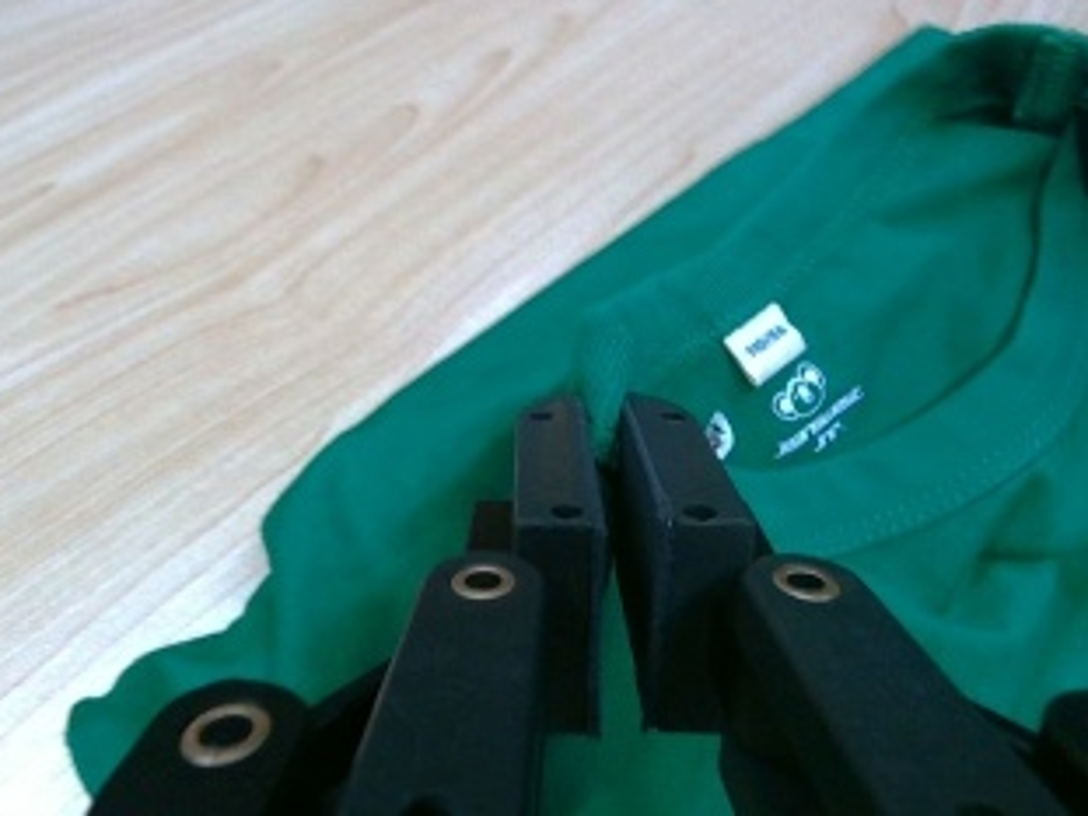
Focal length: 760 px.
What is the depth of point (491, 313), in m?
0.224
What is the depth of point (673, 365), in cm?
14.9
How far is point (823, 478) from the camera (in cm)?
14.7
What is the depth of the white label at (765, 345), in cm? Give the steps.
Real span ≈ 1.1 cm
Endpoints: (749, 322), (782, 368)
Span in pixels = sqrt((782 - 749)^2 + (368 - 322)^2) = 57 px
Distance = focal length * real span / span in pixels = 760 * 1.1 / 57 = 14.7 cm
